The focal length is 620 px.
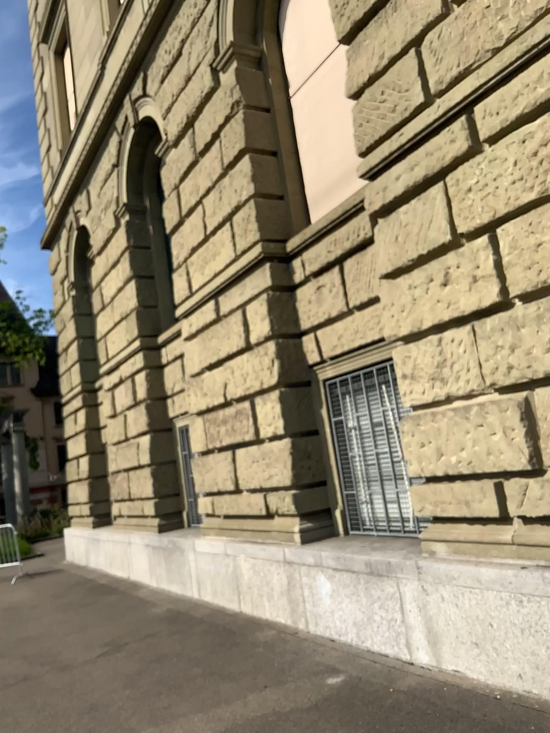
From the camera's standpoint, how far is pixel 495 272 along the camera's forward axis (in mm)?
3797

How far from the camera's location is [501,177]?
12.3 ft

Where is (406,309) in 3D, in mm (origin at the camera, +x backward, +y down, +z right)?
(-4477, -357, 963)

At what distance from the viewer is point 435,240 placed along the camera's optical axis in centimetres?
423

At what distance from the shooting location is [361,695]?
3.93 meters

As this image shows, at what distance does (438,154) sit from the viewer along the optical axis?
4219mm

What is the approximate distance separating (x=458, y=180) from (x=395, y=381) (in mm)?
1489

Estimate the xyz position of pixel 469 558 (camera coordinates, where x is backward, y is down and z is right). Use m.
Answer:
(-3.98, 1.29, 1.26)

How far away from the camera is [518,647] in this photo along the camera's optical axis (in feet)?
11.4

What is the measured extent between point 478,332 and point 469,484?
38.7 inches

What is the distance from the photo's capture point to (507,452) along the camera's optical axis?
147 inches

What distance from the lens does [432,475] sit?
14.0ft

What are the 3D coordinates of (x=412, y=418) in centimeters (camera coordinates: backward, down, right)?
(-449, 43, 101)

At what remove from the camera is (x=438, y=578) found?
4.16 metres
